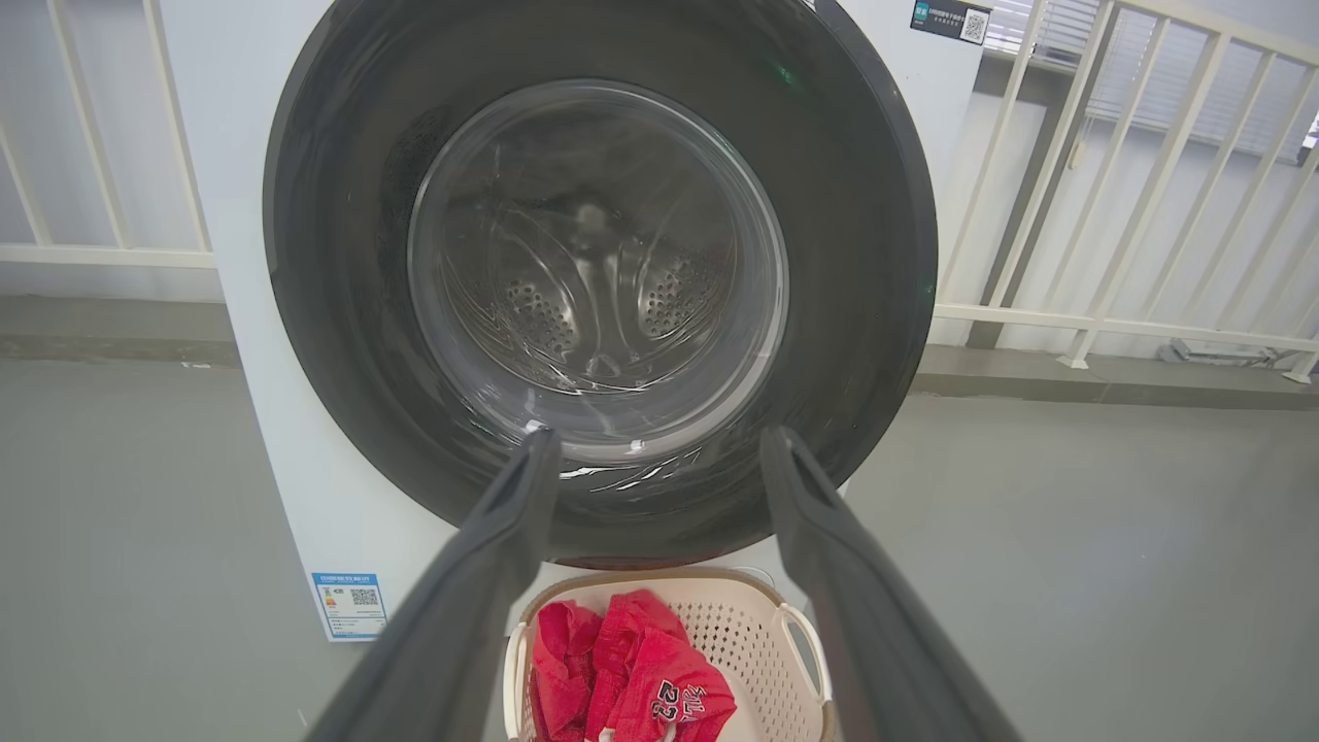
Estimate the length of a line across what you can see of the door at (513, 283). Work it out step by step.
True span ≈ 46.9 cm
Opposite edges: (272, 283), (935, 283)
Span in pixels = 935 - 272 = 663 px
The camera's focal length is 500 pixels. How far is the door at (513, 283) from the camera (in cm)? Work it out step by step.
Depth = focal length * true span / span in pixels = 500 * 46.9 / 663 = 35.4 cm
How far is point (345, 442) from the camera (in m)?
0.454
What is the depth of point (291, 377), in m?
0.419
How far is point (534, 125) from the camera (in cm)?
37.5
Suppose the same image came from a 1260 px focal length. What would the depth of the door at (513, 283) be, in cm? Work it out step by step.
Depth = focal length * true span / span in pixels = 1260 * 46.9 / 663 = 89.1 cm
